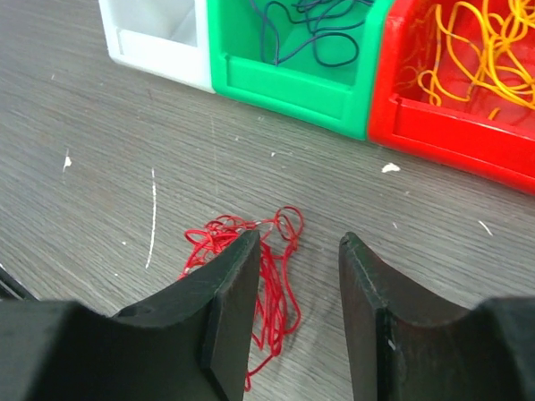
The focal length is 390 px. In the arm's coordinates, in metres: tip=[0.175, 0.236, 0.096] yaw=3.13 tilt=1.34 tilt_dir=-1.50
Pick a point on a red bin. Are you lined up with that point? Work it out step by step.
Red bin: pixel (513, 149)
Where the gripper would land if it went straight down: (348, 287)
Offset right in the image ≈ 0.092 m
Offset up in the image ≈ 0.049 m
Image right, in the arm's axes = (cos(yaw), sin(yaw)) = (cos(3.13), sin(3.13)) = (-1.000, 0.012)
Image up, in the arm's axes = (-sin(yaw), cos(yaw)) = (-0.012, -1.000)
Move = offset right * image right + offset up * image up = 0.092 * (-1.000, 0.012) + 0.049 * (-0.012, -1.000) = (-0.093, -0.048) m
Target = tip + move = (0.175, 0.236) + (-0.093, -0.048) = (0.082, 0.188) m
Distance to move = sqrt((-0.093)^2 + (-0.048)^2) = 0.105 m
Lined up (within 0.02 m)? 0.105 >= 0.02, so no
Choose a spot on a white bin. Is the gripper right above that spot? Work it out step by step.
White bin: pixel (152, 4)
Where the gripper would land if it went straight down: (348, 287)
Offset right in the image ≈ -0.150 m
Offset up in the image ≈ 0.242 m
Image right, in the arm's axes = (cos(yaw), sin(yaw)) = (cos(3.13), sin(3.13)) = (-1.000, 0.012)
Image up, in the arm's axes = (-sin(yaw), cos(yaw)) = (-0.012, -1.000)
Move = offset right * image right + offset up * image up = -0.150 * (-1.000, 0.012) + 0.242 * (-0.012, -1.000) = (0.147, -0.244) m
Target = tip + move = (0.175, 0.236) + (0.147, -0.244) = (0.322, -0.008) m
Distance to move = sqrt(0.147^2 + (-0.244)^2) = 0.285 m
Lined up (within 0.02 m)? 0.285 >= 0.02, so no
